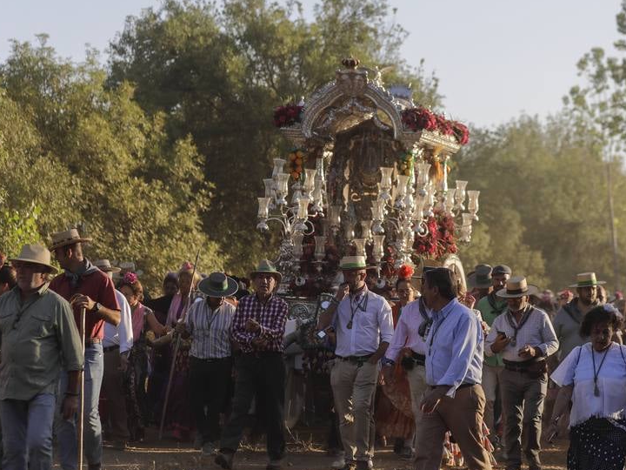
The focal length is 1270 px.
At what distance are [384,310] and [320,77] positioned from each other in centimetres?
2623

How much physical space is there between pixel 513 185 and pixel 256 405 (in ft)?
182

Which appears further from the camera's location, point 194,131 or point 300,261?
point 194,131

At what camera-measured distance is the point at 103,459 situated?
43.2 feet

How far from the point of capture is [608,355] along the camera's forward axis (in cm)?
944

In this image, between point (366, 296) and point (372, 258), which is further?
point (372, 258)

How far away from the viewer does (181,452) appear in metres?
14.9

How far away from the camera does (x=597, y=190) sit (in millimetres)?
68675

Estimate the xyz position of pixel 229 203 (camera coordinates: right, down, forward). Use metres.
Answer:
(-2.56, -0.98, 39.12)

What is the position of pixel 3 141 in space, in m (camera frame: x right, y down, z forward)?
(-6.16, -1.87, 25.66)

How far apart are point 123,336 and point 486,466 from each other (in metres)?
5.43

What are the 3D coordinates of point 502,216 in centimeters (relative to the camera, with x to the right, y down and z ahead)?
(911, -89, 6094)

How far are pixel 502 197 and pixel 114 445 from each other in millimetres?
52722

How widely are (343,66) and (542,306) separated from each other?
4470mm

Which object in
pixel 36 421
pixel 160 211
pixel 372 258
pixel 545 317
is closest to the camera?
pixel 36 421

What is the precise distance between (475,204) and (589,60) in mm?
20172

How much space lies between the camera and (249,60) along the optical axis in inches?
1544

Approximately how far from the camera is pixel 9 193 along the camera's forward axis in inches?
1128

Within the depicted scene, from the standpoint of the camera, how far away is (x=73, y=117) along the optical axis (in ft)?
113

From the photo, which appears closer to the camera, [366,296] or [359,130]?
[366,296]

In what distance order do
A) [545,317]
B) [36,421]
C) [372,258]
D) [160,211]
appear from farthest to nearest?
[160,211], [372,258], [545,317], [36,421]

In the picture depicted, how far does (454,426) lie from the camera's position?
976cm

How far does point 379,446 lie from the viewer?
15611 millimetres
